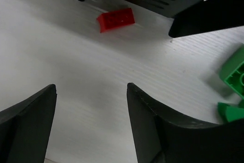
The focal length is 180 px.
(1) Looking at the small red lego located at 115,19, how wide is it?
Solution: 1.7 cm, roughly.
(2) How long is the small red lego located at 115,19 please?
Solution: Best guess, 3.5 cm.
